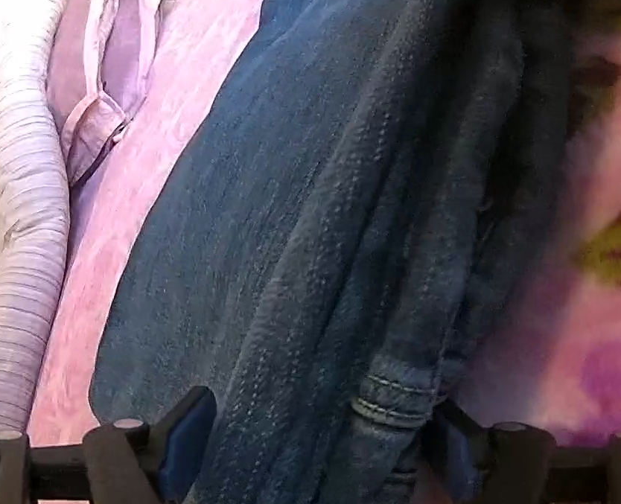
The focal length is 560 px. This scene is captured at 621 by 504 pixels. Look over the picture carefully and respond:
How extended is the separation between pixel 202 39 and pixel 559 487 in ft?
2.365

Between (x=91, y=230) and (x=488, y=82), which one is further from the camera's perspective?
(x=91, y=230)

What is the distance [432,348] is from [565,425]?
1.56 inches

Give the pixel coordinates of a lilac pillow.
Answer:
(113, 50)

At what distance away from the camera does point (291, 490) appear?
0.115m

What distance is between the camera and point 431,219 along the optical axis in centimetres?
11.8

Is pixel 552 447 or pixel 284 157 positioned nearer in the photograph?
pixel 552 447

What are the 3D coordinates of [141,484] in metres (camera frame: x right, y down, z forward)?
(-0.027, 0.036, 0.079)

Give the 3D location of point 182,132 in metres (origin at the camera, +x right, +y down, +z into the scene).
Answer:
(-0.134, -0.126, 0.569)

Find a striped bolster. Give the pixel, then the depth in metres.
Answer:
[8, 252], 0.769 metres

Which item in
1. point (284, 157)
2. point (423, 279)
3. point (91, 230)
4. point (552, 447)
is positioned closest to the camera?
point (552, 447)

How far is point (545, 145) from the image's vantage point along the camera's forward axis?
135 mm

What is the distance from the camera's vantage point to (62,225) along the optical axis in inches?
31.95

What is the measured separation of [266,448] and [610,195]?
10.6 centimetres

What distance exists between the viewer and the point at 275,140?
19.6cm

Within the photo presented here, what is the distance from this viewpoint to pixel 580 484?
0.083 m

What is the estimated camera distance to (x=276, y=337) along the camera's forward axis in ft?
0.389

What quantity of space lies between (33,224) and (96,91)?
240mm

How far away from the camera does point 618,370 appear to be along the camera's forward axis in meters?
0.112
